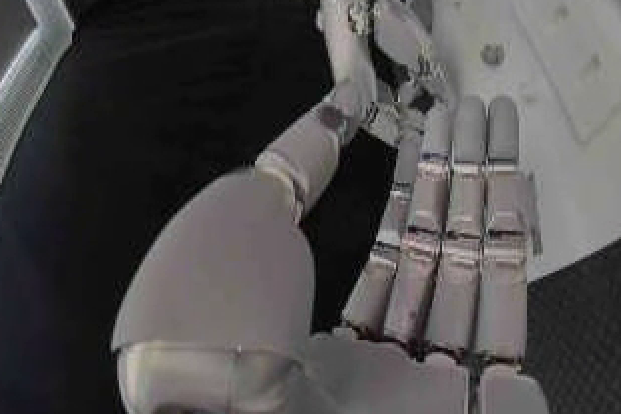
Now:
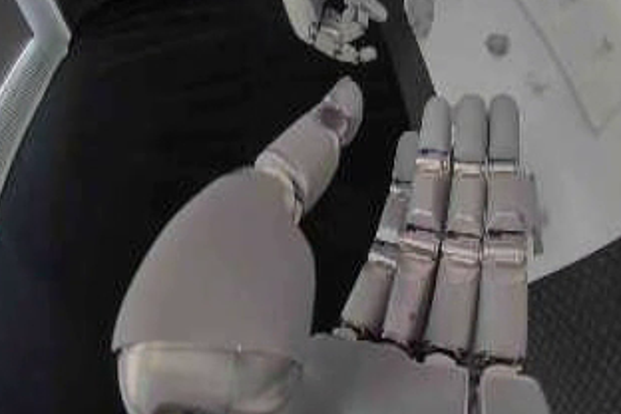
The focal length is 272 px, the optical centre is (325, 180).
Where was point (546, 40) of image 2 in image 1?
[538, 53]
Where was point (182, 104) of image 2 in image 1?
[182, 100]
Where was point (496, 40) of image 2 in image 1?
[491, 50]
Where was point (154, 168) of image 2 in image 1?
[153, 163]
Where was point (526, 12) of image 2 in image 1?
[520, 25]
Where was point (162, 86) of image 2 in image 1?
[162, 81]
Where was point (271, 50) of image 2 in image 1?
[272, 50]
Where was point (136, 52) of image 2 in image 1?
[137, 47]
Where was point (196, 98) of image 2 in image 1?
[196, 95]
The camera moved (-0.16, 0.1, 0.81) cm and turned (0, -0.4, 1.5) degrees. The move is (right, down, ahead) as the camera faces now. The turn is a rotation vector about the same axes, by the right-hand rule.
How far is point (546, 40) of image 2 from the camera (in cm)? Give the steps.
In image 1: (538, 53)
Lens distortion: too large to triangulate
Depth by eye ≈ 14.6 cm
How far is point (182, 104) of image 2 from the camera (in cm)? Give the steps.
In image 1: (182, 100)
Lens distortion: too large to triangulate
Depth by eye ≈ 95.8 cm
